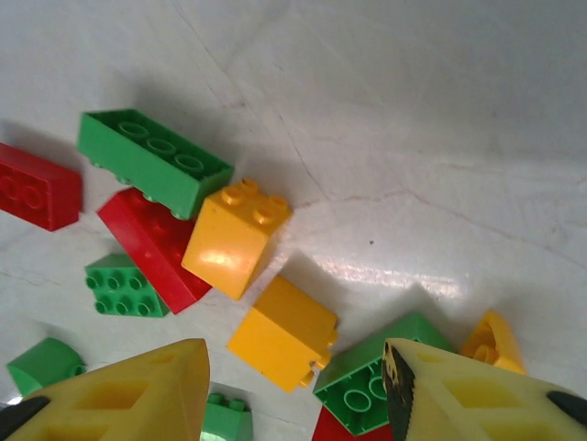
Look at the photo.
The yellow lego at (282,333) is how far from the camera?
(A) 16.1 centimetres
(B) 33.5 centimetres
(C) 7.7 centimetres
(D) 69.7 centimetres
A
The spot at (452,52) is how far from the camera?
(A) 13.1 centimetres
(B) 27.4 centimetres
A
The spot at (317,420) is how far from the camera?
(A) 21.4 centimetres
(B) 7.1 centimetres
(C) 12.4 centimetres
A
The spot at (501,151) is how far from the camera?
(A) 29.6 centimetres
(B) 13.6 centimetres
B
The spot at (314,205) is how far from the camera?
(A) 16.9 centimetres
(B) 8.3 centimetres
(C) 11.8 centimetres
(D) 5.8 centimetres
A
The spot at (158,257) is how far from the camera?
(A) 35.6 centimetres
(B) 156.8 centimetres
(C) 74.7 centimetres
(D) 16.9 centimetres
D
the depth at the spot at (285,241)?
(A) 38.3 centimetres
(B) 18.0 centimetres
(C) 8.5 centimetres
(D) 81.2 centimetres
B
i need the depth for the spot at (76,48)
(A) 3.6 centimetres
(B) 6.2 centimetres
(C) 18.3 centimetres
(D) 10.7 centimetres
C
